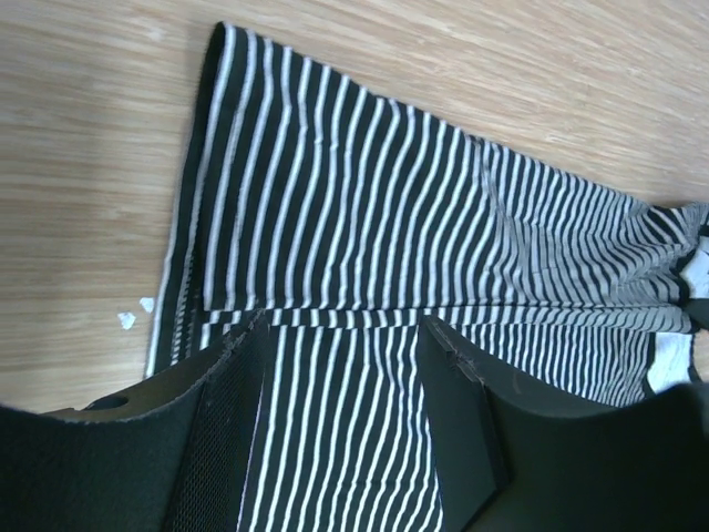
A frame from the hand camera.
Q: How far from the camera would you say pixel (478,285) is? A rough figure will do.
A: 0.28 m.
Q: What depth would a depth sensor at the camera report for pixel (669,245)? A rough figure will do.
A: 0.36 m.
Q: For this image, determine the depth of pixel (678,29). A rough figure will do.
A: 0.34 m.
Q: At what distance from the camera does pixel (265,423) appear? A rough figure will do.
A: 0.22 m.
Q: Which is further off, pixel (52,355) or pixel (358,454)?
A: Pixel (358,454).
